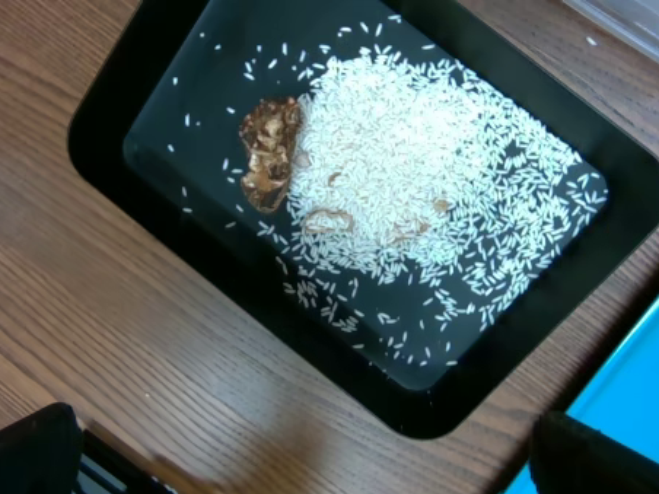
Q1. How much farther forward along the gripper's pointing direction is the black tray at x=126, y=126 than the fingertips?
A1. around 227 mm

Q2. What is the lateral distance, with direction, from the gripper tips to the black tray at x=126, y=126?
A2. left 112 mm

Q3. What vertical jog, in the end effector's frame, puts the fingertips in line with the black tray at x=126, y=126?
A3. up 21 mm

